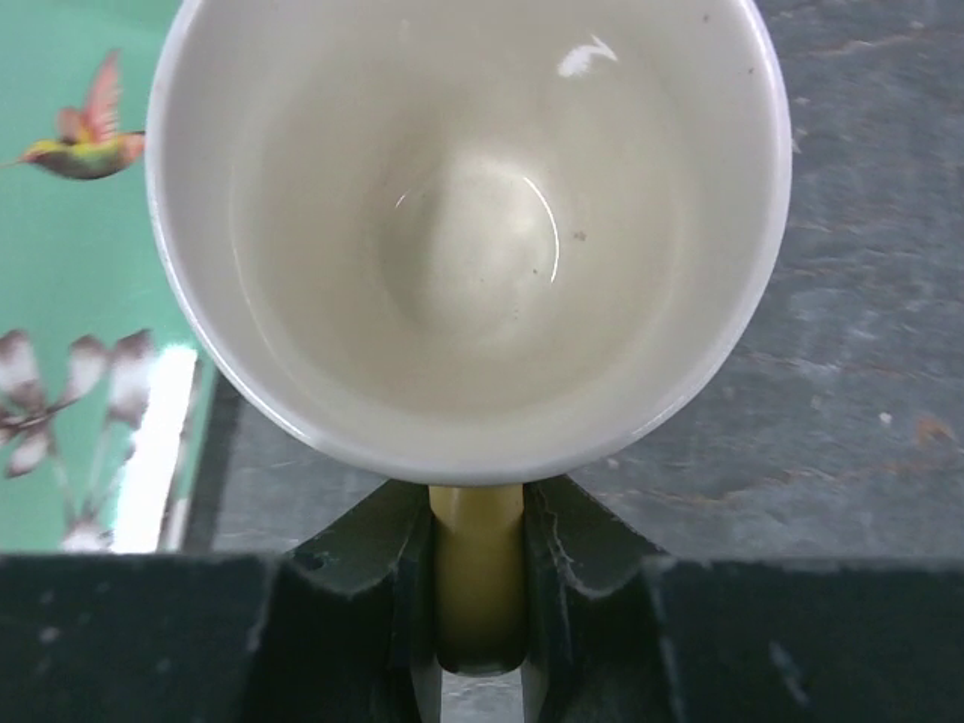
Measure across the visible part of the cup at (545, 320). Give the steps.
Actual size ≈ 7.1 cm
Edges: (190, 320), (747, 320)
Size in the image = 747 − 190 = 557 px
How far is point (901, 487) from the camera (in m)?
0.277
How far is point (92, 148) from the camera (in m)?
0.241
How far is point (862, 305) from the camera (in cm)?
28.0
